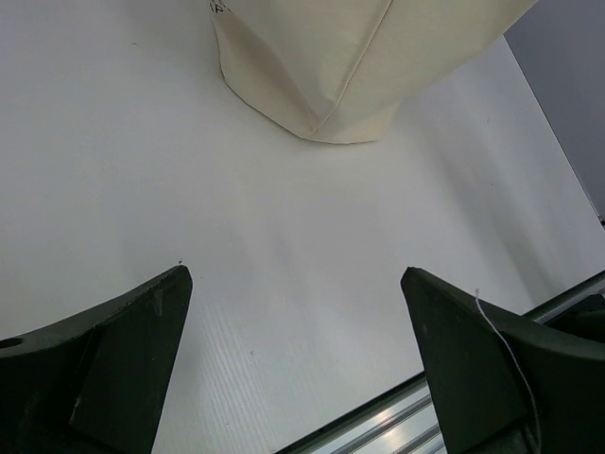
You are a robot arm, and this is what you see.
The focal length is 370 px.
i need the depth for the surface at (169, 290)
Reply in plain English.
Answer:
From the viewpoint of this photo, the surface at (169, 290) is 12.5 centimetres away.
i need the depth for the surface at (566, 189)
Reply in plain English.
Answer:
From the viewpoint of this photo, the surface at (566, 189) is 64.6 centimetres away.
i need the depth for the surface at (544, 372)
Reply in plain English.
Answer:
From the viewpoint of this photo, the surface at (544, 372) is 6.6 centimetres away.
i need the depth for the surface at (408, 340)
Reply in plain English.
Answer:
From the viewpoint of this photo, the surface at (408, 340) is 41.1 centimetres away.
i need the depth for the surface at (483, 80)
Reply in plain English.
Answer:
From the viewpoint of this photo, the surface at (483, 80) is 64.4 centimetres away.
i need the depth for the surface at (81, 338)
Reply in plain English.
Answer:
From the viewpoint of this photo, the surface at (81, 338) is 7.8 centimetres away.
